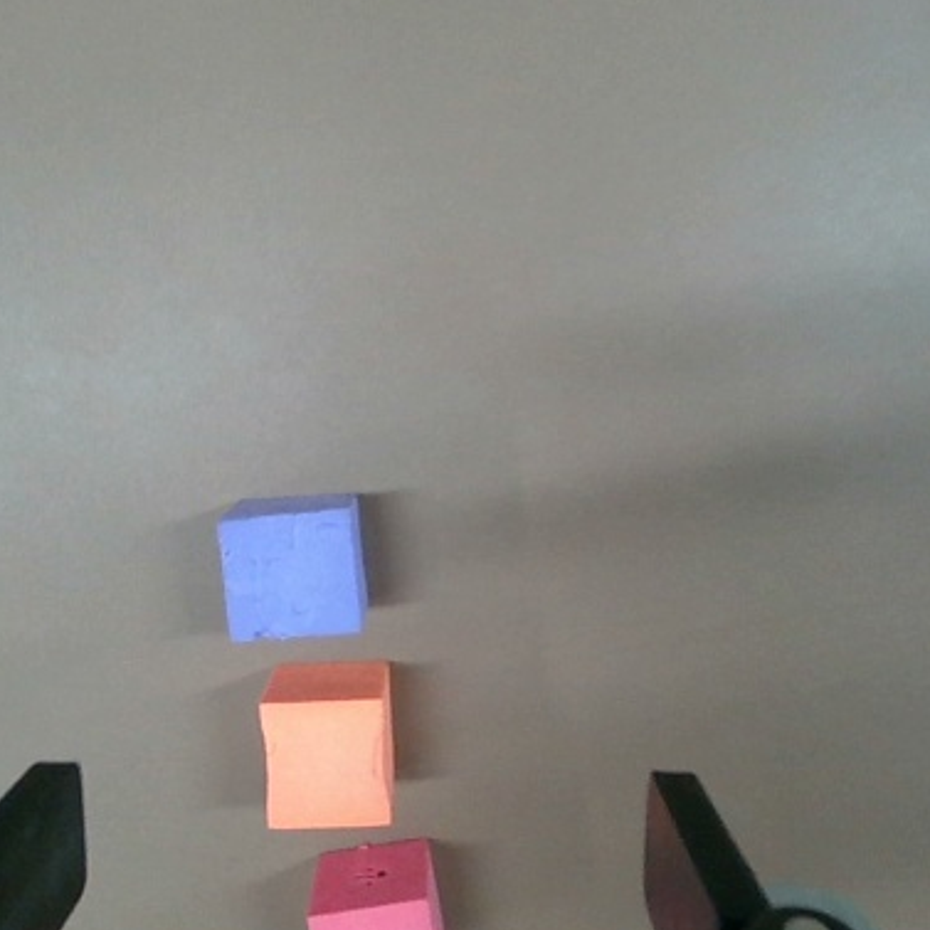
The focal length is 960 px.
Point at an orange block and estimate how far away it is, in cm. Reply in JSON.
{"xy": [324, 711], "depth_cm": 44.8}
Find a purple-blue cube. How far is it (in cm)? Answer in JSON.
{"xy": [289, 551], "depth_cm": 44.1}
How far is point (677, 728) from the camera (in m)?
0.513
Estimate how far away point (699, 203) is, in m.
0.481
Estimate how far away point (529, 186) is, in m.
0.479
